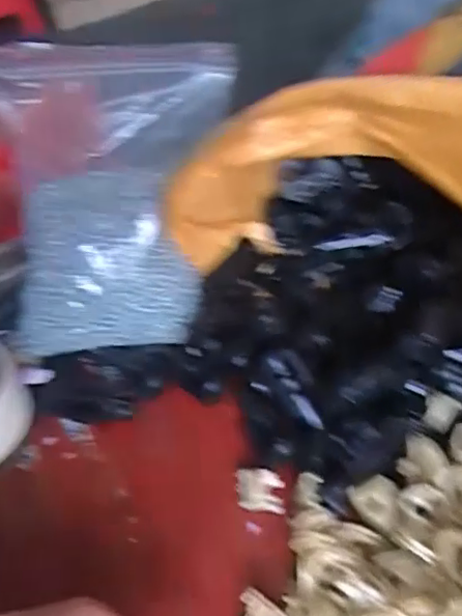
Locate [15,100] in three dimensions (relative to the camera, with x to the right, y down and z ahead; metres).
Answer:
(-0.138, -0.133, 0.377)

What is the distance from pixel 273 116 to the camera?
31.8 cm

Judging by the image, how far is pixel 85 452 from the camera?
15.95 inches

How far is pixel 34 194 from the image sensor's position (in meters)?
0.427

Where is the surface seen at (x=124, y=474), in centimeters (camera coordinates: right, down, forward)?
(-6.7, 10.3, 39.4)

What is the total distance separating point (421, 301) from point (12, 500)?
0.934 ft

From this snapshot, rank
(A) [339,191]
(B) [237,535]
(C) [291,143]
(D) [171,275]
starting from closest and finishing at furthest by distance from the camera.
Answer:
(C) [291,143]
(B) [237,535]
(D) [171,275]
(A) [339,191]

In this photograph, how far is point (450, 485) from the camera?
320 mm

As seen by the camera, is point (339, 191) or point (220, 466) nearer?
point (220, 466)

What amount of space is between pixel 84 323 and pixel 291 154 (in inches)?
7.13

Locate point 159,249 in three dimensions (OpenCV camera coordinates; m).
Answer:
(-0.047, -0.039, 0.394)

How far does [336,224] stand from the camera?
1.488 feet

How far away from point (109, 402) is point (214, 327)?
85mm

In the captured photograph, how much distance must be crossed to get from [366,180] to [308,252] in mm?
78

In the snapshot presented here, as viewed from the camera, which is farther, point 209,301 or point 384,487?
point 209,301

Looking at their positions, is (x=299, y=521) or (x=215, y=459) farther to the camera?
(x=215, y=459)

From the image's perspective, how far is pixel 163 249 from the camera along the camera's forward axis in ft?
1.294

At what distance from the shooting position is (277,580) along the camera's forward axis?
1.128 ft

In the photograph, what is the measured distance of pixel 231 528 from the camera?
0.364 meters

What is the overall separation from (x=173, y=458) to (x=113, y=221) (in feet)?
0.514

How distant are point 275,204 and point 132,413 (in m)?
0.188

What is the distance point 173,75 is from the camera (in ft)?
1.358

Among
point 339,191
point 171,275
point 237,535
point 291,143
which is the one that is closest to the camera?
point 291,143
